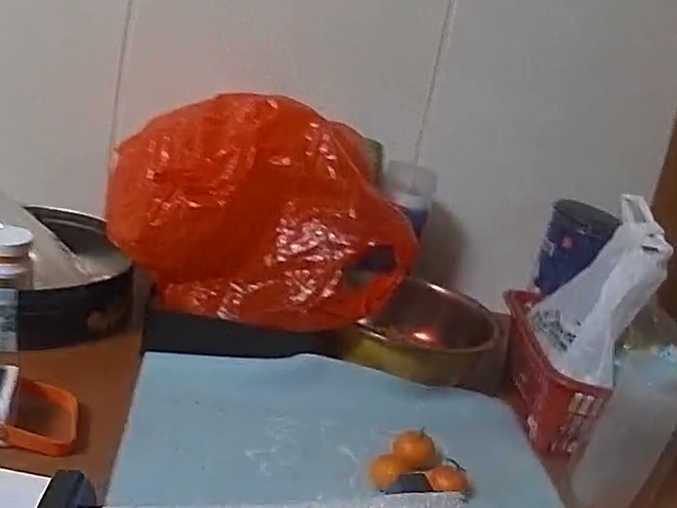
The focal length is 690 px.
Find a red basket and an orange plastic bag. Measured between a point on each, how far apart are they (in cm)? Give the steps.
Red basket: pixel (559, 409), depth ≈ 60.5 cm
Orange plastic bag: pixel (248, 202), depth ≈ 64.4 cm
Offset in the image plane ≈ 35.6 cm
Depth offset = 64.4 - 60.5 = 3.9 cm
Distance = √(offset in the image plane² + depth offset²) = √(35.6² + 3.9²) = 35.8 cm
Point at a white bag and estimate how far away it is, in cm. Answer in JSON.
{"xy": [578, 324], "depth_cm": 64.7}
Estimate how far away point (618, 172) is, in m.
0.870
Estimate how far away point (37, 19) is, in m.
0.768
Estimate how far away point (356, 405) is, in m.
0.653
